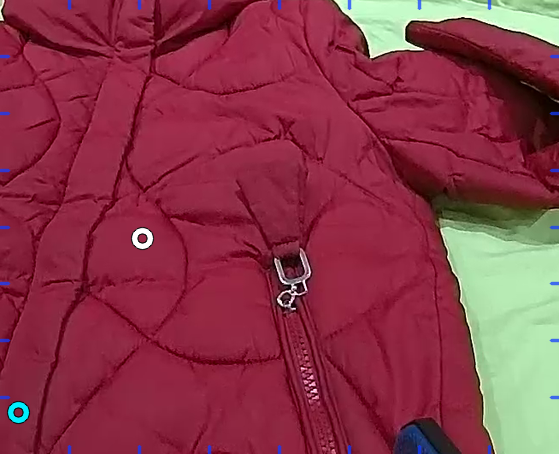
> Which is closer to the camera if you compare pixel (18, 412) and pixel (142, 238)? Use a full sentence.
Of pixel (142, 238) and pixel (18, 412), the one nearer the lens is pixel (18, 412).
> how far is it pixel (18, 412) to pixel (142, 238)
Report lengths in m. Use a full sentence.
The 3D distance between pixel (18, 412) and pixel (142, 238) comes to 0.13 m.
